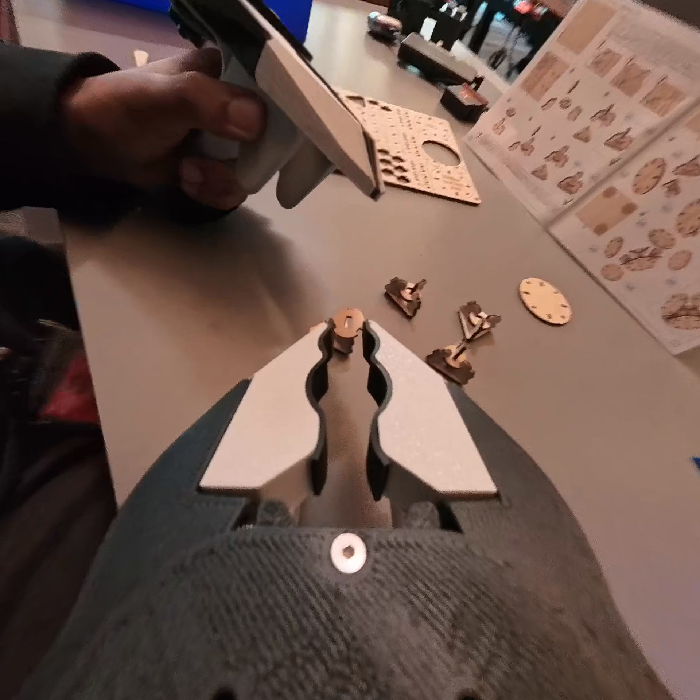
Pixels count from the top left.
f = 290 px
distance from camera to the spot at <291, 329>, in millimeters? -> 191 millimeters.
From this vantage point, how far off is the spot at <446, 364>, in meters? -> 0.203 meters.
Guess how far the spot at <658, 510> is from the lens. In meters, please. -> 0.196 meters.
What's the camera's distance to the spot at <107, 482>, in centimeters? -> 16.5 centimeters.
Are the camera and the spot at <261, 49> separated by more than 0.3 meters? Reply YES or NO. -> NO.
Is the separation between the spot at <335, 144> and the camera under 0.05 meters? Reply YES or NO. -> NO.
